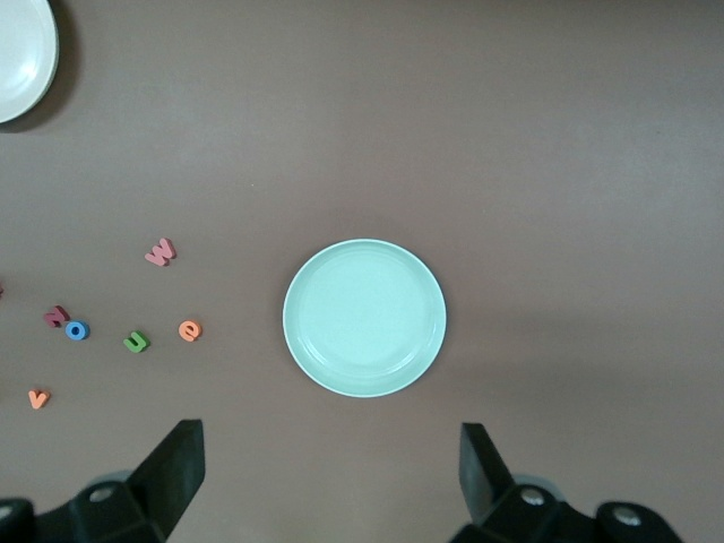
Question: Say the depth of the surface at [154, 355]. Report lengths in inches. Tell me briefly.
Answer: In camera coordinates, the surface at [154, 355] has a depth of 22.6 in.

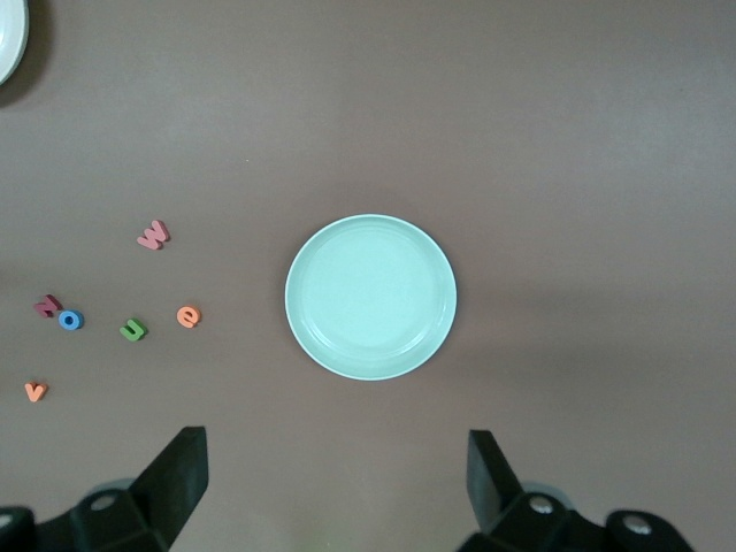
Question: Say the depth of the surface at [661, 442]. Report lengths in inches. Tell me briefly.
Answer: In camera coordinates, the surface at [661, 442] has a depth of 22.6 in.

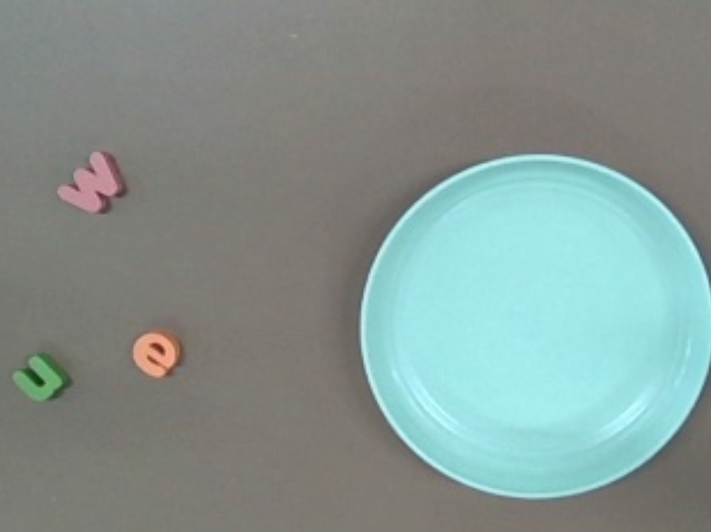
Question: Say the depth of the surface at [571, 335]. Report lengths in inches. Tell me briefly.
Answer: In camera coordinates, the surface at [571, 335] has a depth of 19.9 in.

